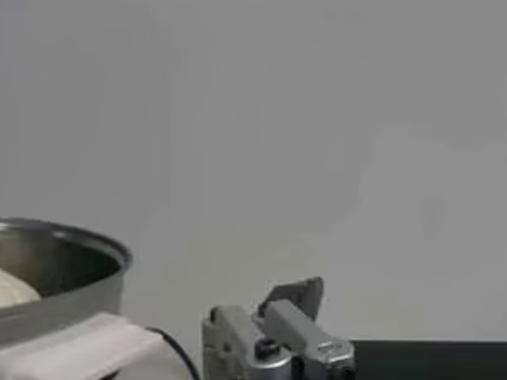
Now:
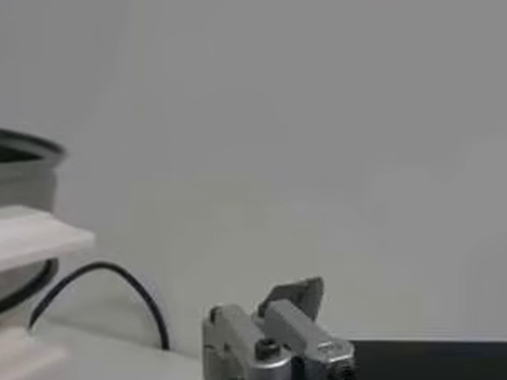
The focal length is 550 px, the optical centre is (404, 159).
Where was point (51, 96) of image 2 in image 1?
[97, 176]
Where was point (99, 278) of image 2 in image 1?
hidden
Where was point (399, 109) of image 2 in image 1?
[406, 185]
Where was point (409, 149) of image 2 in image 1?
[416, 221]
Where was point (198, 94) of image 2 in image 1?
[227, 173]
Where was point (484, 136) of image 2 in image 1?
[482, 208]
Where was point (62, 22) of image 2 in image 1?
[106, 111]
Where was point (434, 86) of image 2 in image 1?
[436, 164]
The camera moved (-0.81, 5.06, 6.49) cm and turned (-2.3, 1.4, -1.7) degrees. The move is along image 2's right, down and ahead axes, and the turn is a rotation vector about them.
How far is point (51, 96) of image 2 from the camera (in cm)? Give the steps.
In image 1: (97, 176)
Lens distortion: small
With the camera's turn undone = (97, 176) rotated by (2.3, -1.4, 1.7) degrees = (79, 145)
Disparity in y = 145 - 96 = 49 px
Pixels from centre = 145 - 159 = -14 px
Depth = (focal length * move down - pixels from centre * move ahead) / disparity = (550 * 5.06 - (-14) * 6.49) / 49 = (2783 - (-90.86)) / 49 = 2873.86 / 49 = 58.7 cm
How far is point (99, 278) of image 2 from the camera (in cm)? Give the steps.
In image 1: hidden, so can't triangulate
Depth by eye: about 58.1 cm
